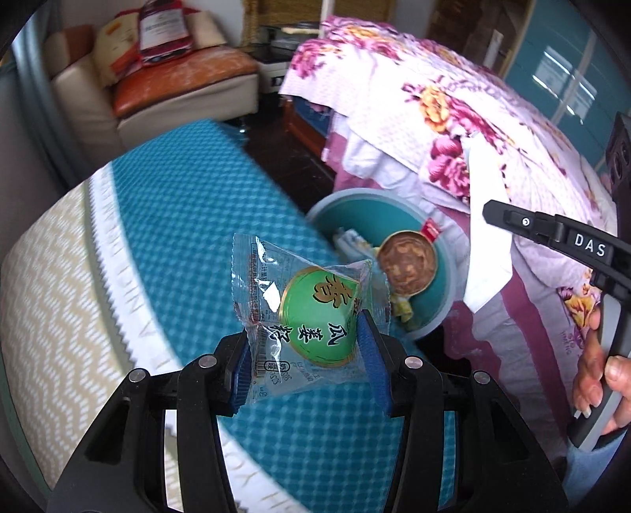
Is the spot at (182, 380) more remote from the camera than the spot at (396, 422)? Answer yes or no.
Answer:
no
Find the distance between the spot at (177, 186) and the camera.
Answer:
26.7 centimeters
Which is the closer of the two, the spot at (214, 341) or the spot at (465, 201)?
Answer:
the spot at (214, 341)
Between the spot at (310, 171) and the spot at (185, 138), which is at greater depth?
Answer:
the spot at (310, 171)
